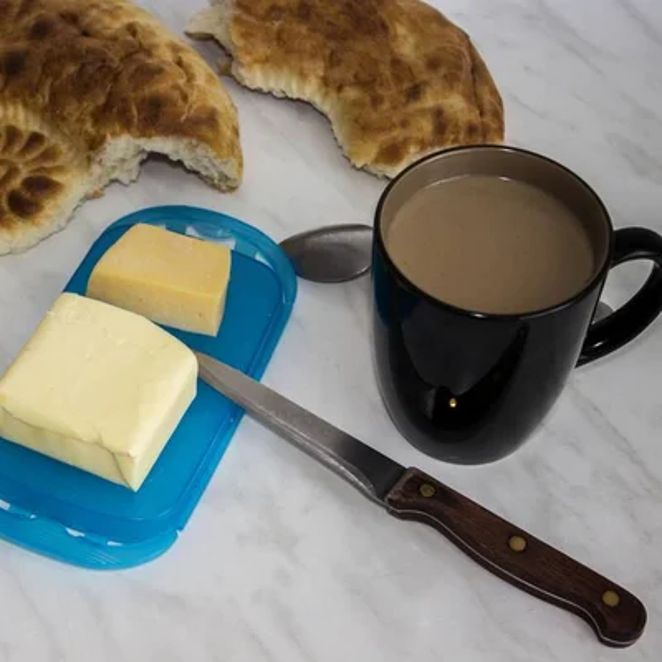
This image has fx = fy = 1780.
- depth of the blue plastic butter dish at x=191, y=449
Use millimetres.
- 722 mm
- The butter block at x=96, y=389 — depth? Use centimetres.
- 69.7 cm
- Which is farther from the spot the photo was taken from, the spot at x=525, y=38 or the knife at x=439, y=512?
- the spot at x=525, y=38
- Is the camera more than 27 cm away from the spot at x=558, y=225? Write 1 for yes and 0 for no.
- 1
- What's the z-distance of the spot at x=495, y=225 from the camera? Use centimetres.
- 66.4 cm
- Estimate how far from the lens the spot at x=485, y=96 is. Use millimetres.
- 799 mm
